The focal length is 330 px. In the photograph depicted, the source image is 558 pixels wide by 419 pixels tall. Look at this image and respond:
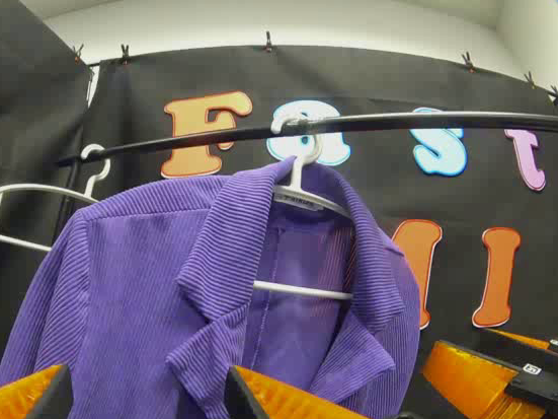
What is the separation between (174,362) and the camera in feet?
0.608

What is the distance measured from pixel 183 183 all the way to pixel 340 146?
705 mm

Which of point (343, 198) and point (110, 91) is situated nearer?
point (343, 198)

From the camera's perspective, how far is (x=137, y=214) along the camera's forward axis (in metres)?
0.225

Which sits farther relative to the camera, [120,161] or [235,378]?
[120,161]

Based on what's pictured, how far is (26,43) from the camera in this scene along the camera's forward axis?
1.979 feet

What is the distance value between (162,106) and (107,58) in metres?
0.408

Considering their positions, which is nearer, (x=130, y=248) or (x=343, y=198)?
(x=130, y=248)

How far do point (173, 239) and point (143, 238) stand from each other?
2.3cm

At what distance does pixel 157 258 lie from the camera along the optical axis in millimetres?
217

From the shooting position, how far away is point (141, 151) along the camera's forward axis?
396 mm

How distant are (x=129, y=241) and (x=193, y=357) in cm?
10.5

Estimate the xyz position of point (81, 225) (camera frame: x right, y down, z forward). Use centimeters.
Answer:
(-13.9, 1.3, 19.9)

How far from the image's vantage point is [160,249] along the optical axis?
0.220 meters

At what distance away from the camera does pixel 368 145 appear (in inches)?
34.97

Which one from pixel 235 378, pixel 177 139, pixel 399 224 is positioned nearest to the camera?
pixel 235 378

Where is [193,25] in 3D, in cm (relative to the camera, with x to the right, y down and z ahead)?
(-38.9, -122.8, 158.8)

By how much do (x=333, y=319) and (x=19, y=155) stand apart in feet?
2.662

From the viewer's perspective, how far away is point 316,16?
5.511 feet

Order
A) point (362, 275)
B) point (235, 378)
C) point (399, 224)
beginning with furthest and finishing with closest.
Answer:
1. point (399, 224)
2. point (362, 275)
3. point (235, 378)

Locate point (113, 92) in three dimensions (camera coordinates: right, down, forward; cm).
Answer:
(-53.2, -46.8, 93.9)

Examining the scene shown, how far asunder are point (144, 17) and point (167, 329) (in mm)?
2157

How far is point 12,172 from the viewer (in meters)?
0.583
